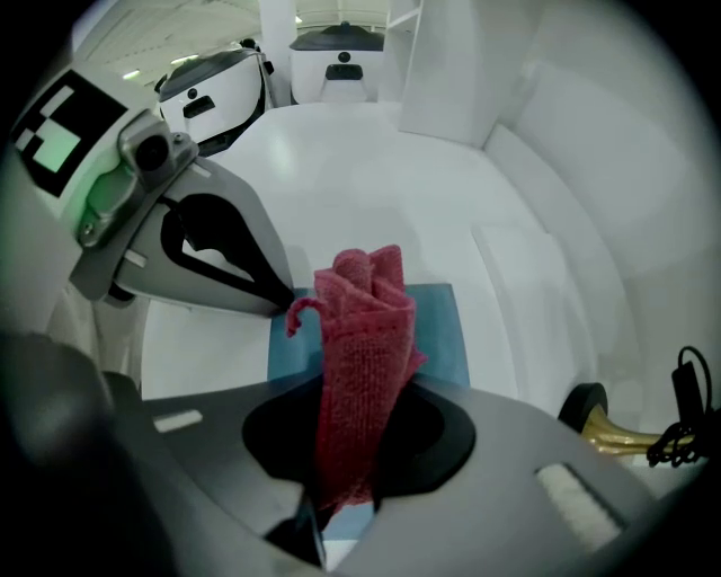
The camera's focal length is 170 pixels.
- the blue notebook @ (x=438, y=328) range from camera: 12 centimeters
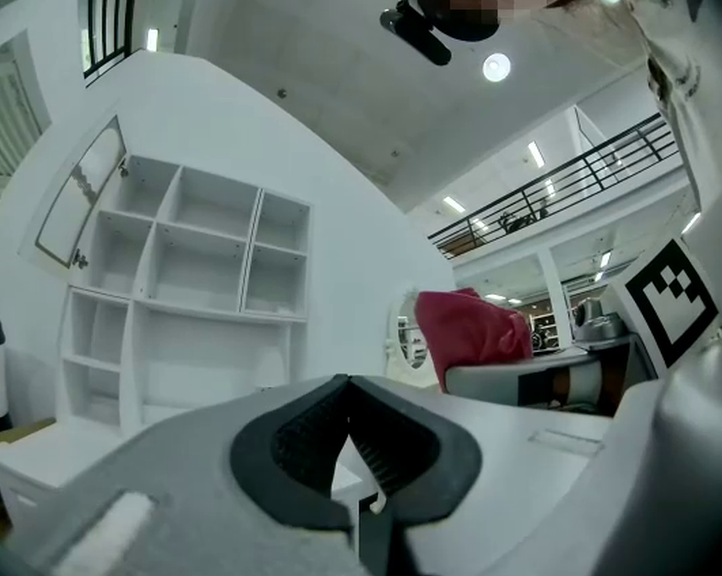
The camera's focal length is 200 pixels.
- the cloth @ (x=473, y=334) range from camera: 15 centimeters
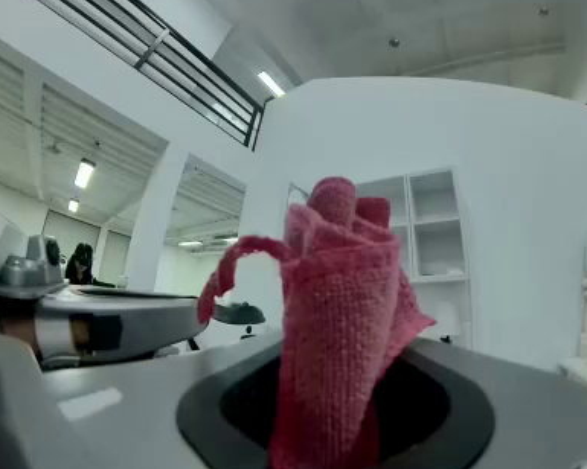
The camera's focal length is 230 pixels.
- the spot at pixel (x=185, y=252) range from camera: 682 centimeters
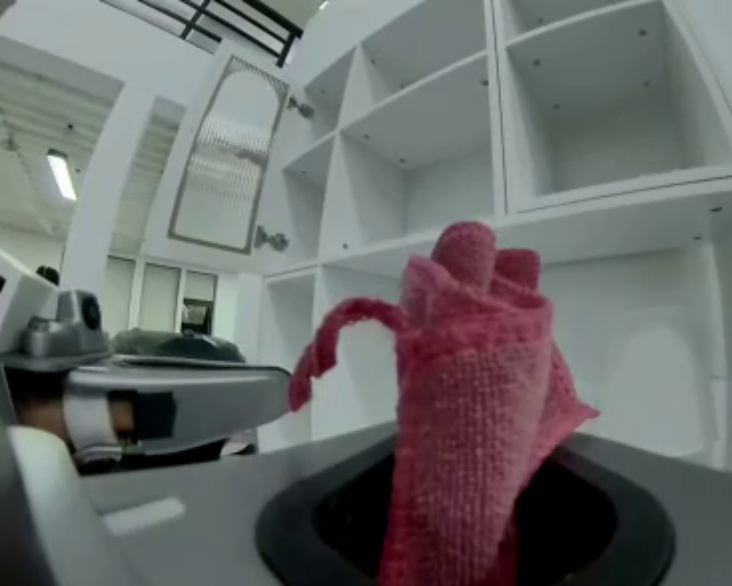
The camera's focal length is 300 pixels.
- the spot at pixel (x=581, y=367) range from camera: 43 centimeters
